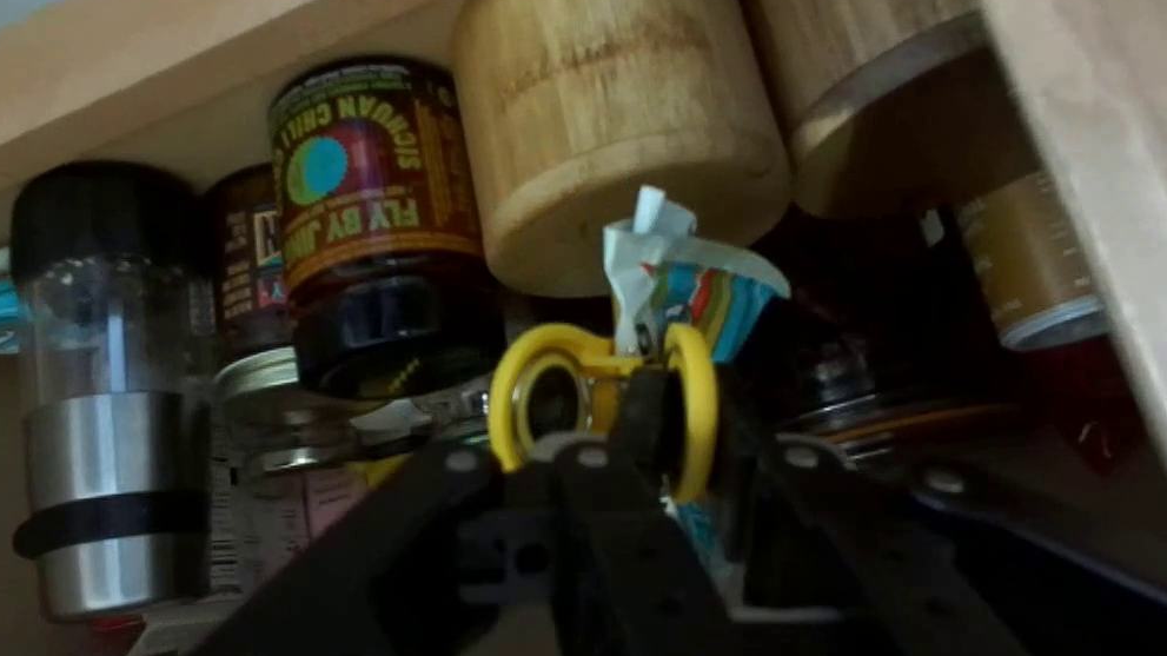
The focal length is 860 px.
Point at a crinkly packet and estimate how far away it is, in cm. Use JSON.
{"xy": [707, 298], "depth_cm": 18.6}
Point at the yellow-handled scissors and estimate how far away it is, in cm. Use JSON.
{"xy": [603, 365], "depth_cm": 17.1}
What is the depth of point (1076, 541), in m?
0.107
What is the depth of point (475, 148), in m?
0.246
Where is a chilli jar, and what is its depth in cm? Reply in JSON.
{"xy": [382, 163], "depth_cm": 24.8}
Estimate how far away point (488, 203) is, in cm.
24.0
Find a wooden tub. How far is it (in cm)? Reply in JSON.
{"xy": [610, 105], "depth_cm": 21.5}
